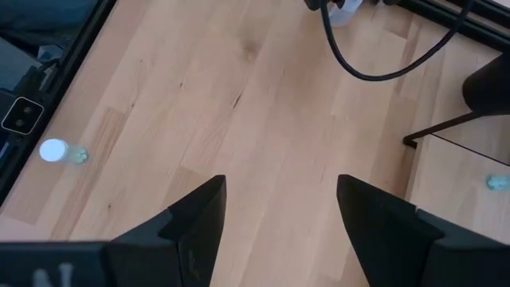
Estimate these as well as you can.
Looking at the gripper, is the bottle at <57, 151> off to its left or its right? Horizontally, the bottle at <57, 151> is offset from the gripper to the left.
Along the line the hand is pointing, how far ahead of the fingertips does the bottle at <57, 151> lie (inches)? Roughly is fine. The gripper's remaining advance to be level with the bottle at <57, 151> is 7 inches.
